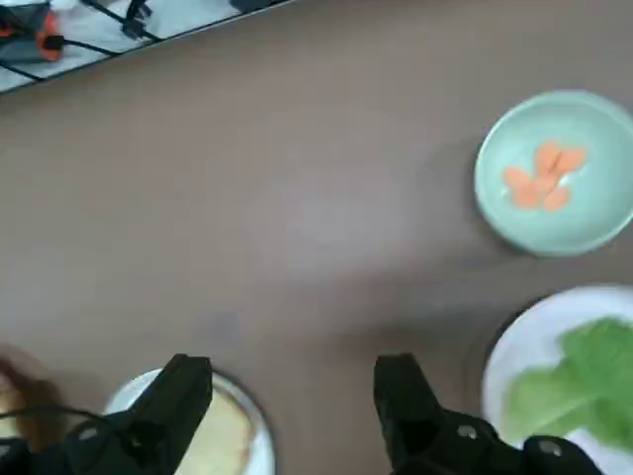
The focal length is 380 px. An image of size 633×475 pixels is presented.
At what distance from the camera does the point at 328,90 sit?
0.37 m

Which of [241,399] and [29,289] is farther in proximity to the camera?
[29,289]

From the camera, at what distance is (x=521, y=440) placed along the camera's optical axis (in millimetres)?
325

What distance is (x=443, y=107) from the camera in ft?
1.15

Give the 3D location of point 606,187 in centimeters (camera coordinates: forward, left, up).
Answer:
(31.0, -23.5, 4.4)

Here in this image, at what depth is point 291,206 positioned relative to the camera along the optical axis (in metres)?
0.38

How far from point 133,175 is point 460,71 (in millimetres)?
343

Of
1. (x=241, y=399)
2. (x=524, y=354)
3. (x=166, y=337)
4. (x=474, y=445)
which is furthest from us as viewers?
(x=166, y=337)

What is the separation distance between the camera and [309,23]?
0.37 metres

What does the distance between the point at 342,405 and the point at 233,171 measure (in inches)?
9.95

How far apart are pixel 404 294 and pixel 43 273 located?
0.39 meters

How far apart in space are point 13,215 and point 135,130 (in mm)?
178

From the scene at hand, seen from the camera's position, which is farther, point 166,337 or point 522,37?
point 166,337

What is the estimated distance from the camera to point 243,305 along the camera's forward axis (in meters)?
0.38

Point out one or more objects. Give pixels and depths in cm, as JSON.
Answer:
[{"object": "bread slice", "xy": [223, 435], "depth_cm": 35.3}, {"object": "plate", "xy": [252, 444], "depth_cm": 35.8}]

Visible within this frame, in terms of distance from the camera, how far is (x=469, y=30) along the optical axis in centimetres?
34.7

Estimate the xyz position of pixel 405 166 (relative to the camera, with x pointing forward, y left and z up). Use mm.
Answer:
(356, -80, 70)

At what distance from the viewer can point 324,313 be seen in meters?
0.37
